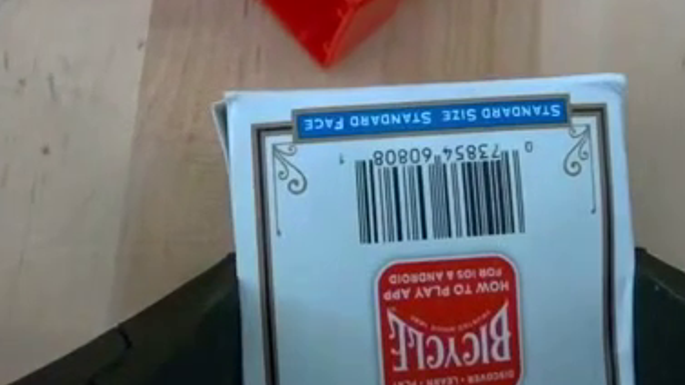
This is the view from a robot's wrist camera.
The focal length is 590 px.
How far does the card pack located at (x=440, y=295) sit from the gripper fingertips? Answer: 0.025 m
